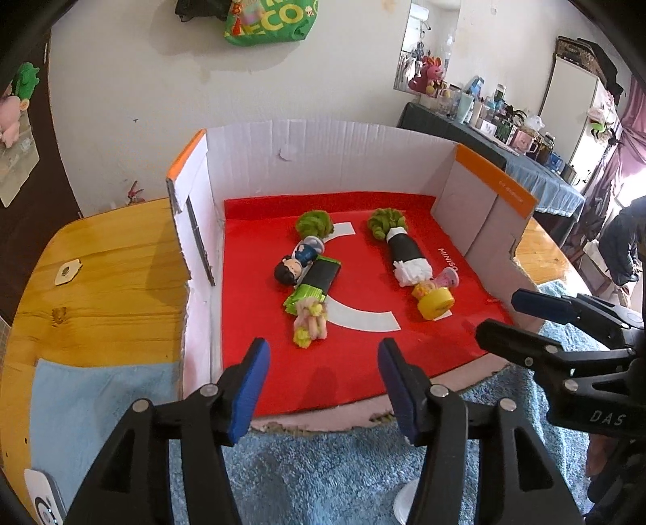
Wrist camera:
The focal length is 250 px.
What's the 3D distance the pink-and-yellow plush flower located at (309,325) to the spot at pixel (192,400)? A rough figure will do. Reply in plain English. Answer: I get 103 mm.
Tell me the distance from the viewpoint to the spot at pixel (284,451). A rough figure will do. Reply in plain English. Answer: Roughly 123 mm.
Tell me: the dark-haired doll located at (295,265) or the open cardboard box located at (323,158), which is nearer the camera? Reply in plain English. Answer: Looks like the dark-haired doll.
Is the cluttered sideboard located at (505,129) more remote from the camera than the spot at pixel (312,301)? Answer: yep
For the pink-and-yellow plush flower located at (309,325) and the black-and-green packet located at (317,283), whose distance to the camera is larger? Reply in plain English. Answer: The black-and-green packet sits farther back.
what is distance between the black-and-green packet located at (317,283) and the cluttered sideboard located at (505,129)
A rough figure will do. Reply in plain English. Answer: Roughly 1368 mm in a straight line.
